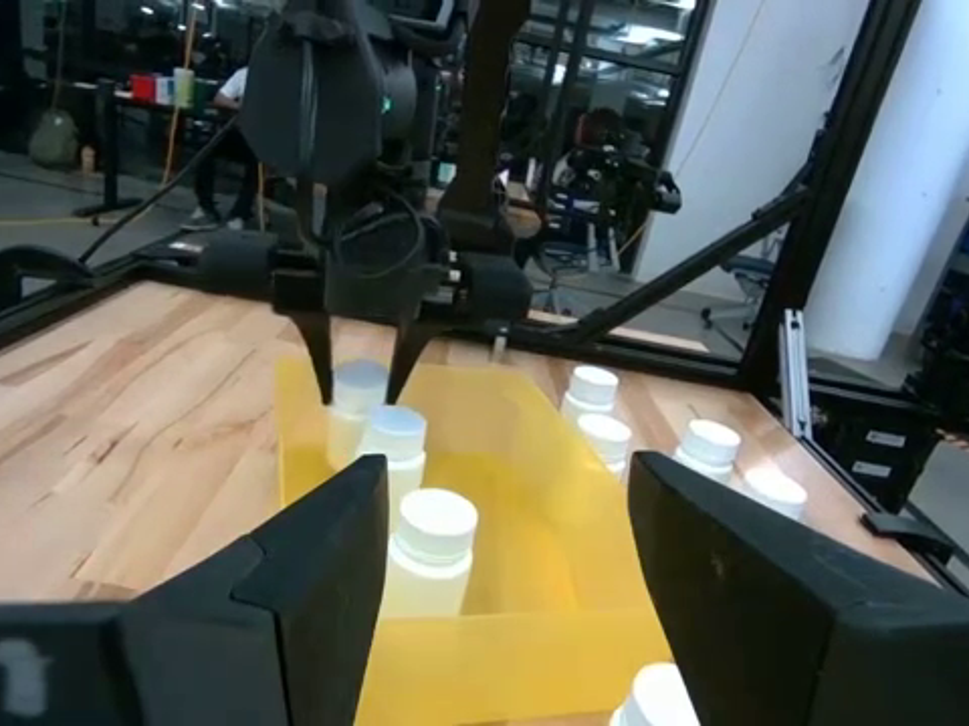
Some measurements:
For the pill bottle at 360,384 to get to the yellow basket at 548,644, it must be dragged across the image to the right.
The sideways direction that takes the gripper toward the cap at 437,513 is left.
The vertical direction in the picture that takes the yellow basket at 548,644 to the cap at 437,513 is up.
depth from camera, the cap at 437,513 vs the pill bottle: closer
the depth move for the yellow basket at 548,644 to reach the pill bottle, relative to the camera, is farther
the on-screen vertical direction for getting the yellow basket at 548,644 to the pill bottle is up
